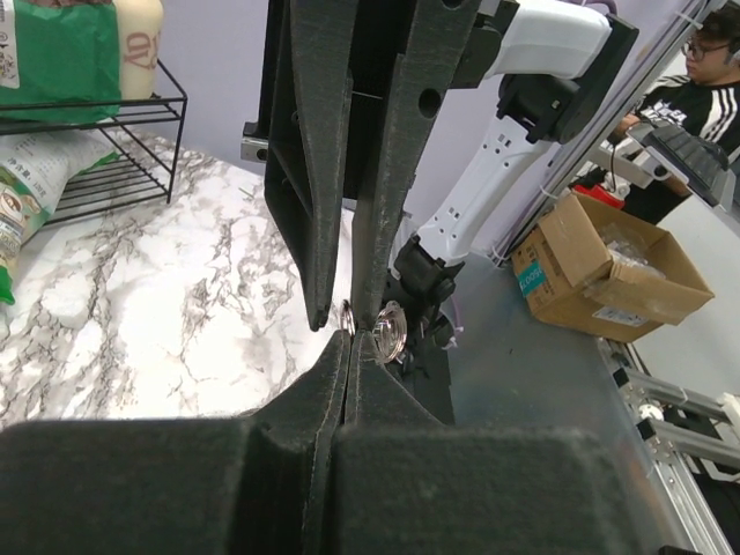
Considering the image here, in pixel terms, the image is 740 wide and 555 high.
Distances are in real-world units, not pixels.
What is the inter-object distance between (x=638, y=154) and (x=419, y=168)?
41.7cm

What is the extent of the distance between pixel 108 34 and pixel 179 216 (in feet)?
0.836

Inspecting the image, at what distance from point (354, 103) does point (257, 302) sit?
47.2 cm

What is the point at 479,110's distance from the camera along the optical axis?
0.806m

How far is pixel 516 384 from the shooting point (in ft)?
2.380

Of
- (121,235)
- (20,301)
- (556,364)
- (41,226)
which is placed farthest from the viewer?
(556,364)

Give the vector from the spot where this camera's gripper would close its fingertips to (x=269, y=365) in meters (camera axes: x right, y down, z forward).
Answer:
(-0.119, 0.082, 0.401)

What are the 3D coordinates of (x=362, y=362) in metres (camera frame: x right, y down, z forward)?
(-0.003, 0.020, 0.112)

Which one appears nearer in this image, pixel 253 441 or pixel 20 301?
pixel 253 441

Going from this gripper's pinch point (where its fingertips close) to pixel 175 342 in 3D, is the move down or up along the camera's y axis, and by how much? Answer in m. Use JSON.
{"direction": "down", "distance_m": 0.050}

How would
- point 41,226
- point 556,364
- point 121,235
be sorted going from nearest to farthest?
point 41,226 < point 121,235 < point 556,364

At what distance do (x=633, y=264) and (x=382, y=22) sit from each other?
0.859 meters

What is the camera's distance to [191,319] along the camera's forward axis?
1.793ft

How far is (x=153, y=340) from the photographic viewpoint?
505mm

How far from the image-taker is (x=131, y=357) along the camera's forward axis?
18.89 inches

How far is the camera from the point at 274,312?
61.2cm

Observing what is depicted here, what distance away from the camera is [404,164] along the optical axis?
0.152 meters

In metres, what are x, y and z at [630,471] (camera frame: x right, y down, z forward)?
(0.402, 0.294, 0.700)

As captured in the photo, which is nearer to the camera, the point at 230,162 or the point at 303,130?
the point at 303,130

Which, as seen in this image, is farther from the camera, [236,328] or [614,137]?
[614,137]

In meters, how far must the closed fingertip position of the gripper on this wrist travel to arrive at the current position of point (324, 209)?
0.043

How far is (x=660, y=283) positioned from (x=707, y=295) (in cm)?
12.5

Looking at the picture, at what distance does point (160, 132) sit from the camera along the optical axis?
32.01 inches

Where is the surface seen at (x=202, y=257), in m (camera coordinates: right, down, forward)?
(-0.236, -0.036, 0.627)

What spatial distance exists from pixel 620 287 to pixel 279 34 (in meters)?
0.777

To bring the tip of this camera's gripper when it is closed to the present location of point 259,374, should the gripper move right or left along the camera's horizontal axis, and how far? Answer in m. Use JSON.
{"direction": "left", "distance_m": 0.128}

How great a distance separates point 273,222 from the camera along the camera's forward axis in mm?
748
